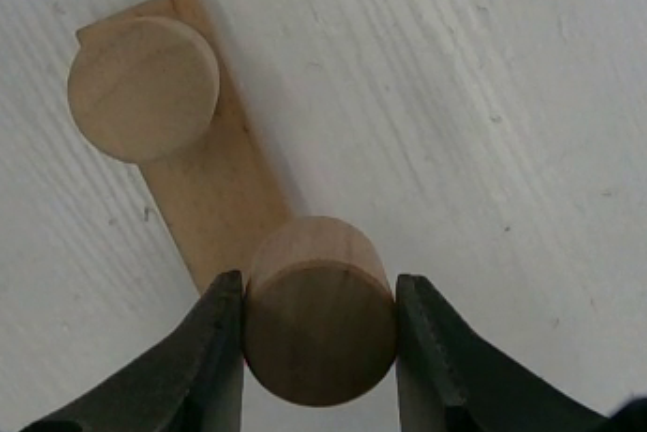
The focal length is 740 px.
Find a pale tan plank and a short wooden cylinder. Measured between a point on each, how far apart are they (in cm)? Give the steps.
Pale tan plank: at (210, 181), depth ≈ 18.0 cm
Short wooden cylinder: at (145, 89), depth ≈ 14.6 cm
Gap in the image plane ≈ 1.9 cm
Depth gap = 18.0 - 14.6 = 3.4 cm
Straight-line distance = sqrt(gap in the image plane^2 + depth gap^2) = sqrt(1.9^2 + 3.4^2) = 3.9 cm
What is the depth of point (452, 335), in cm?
10.7
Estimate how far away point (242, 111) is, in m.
0.18
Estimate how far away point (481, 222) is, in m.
0.21
